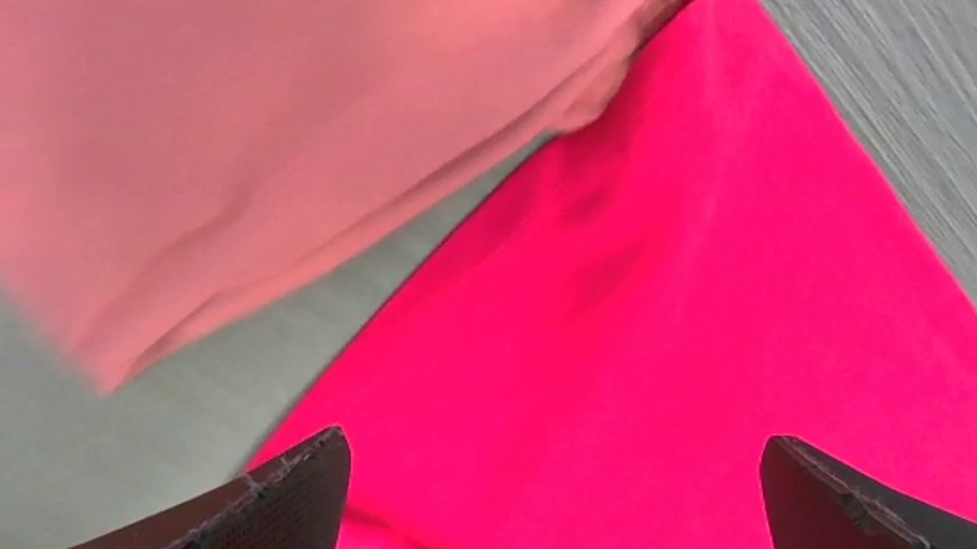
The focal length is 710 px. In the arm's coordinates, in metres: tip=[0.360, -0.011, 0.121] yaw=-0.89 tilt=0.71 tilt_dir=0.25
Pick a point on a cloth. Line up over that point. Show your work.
Cloth: pixel (234, 103)
Where the gripper would land: (462, 347)
Gap right in the picture ≈ -0.062 m
Gap up in the picture ≈ 0.074 m
Picture right, in the arm's axes = (cos(yaw), sin(yaw)) = (cos(-0.89), sin(-0.89)) = (0.629, -0.777)
Picture up, in the arm's axes = (-sin(yaw), cos(yaw)) = (0.777, 0.629)
Move = gap right * picture right + gap up * picture up = -0.062 * (0.629, -0.777) + 0.074 * (0.777, 0.629) = (0.019, 0.095) m
Target = tip + move = (0.360, -0.011) + (0.019, 0.095) = (0.379, 0.084) m
Distance to move = sqrt(0.019^2 + 0.095^2) = 0.097 m
Lined up before the move (within 0.02 m)? 0.097 >= 0.02, so no
